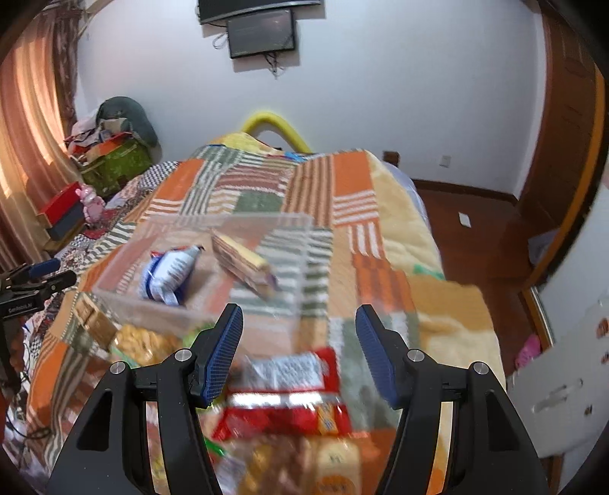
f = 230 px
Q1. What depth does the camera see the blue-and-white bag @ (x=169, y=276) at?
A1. 251 mm from the camera.

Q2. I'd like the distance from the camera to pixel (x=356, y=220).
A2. That's 484 mm.

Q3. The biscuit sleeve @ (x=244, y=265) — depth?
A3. It's roughly 266 mm from the lens.

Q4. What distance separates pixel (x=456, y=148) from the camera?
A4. 1290 mm from the camera.

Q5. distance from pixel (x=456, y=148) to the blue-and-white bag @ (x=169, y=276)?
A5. I get 1837 mm.

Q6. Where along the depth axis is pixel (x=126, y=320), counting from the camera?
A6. About 248 mm.

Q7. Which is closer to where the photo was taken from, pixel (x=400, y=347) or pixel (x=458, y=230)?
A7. Pixel (x=400, y=347) is closer to the camera.

